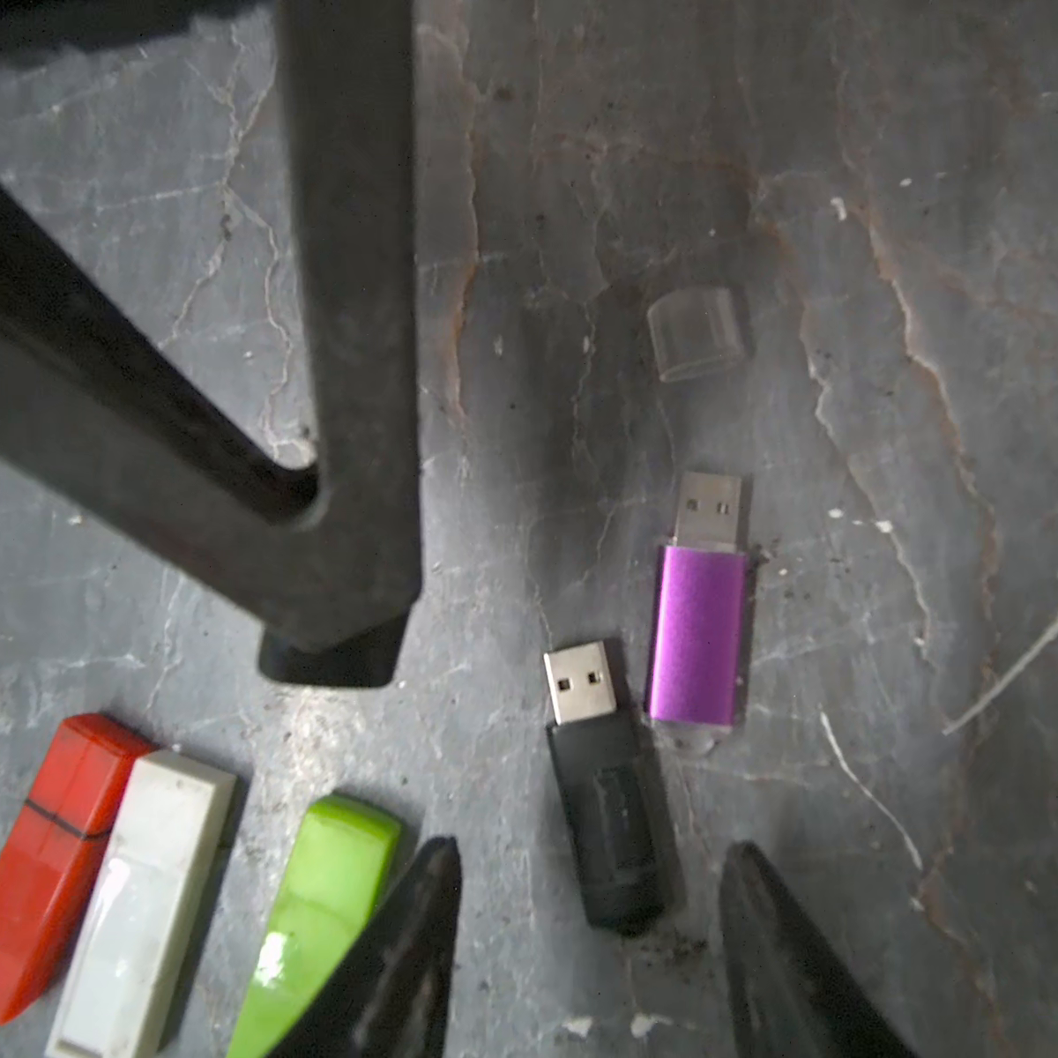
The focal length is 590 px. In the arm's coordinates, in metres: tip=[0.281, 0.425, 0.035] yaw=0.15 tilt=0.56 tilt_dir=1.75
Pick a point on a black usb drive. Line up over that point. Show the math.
Black usb drive: pixel (590, 740)
Where the gripper would land: (603, 821)
Offset right in the image ~ -0.003 m
Offset up in the image ~ 0.015 m
Image right, in the arm's axes = (cos(yaw), sin(yaw)) = (cos(0.15), sin(0.15)) = (0.989, 0.149)
Image up, in the arm's axes = (-sin(yaw), cos(yaw)) = (-0.149, 0.989)
Move = offset right * image right + offset up * image up = -0.003 * (0.989, 0.149) + 0.015 * (-0.149, 0.989) = (-0.005, 0.014) m
Target = tip + move = (0.281, 0.425) + (-0.005, 0.014) = (0.276, 0.439) m
Length of the move = sqrt((-0.005)**2 + 0.014**2) = 0.015 m
Lined up already (within 0.02 m)? 0.015 < 0.02, so yes
